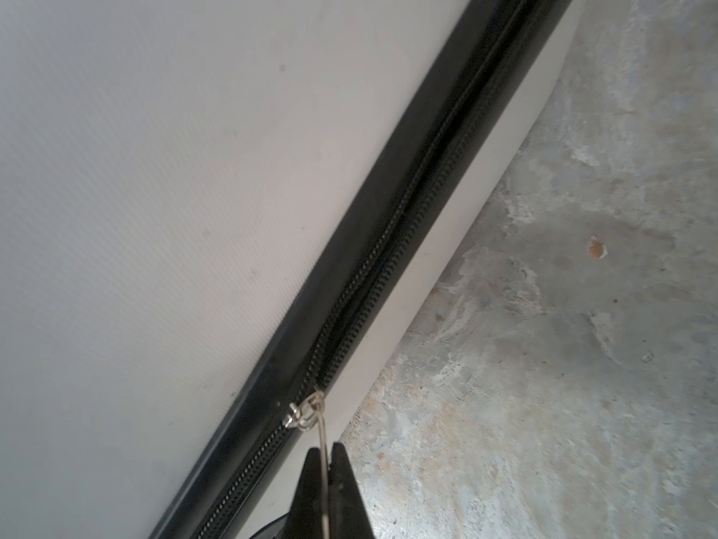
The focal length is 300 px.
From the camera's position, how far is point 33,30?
0.118 feet

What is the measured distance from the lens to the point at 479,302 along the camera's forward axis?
199 mm

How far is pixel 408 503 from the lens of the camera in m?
0.185

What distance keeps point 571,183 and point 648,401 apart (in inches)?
4.40

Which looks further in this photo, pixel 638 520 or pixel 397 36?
pixel 638 520

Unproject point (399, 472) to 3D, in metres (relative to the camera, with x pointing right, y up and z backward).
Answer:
(0.025, -0.122, -0.191)

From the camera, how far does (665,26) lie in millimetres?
198

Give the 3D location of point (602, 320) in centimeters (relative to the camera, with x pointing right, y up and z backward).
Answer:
(12.5, -2.6, -17.4)

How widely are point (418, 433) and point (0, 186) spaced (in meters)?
0.210

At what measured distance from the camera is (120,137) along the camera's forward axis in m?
0.043

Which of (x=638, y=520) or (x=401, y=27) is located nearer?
(x=401, y=27)

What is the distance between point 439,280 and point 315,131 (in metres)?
0.165

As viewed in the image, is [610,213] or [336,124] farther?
[610,213]

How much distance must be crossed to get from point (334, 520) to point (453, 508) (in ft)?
0.502

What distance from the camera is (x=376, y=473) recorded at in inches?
7.73

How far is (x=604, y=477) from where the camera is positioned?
0.518 ft

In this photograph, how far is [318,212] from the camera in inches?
2.86
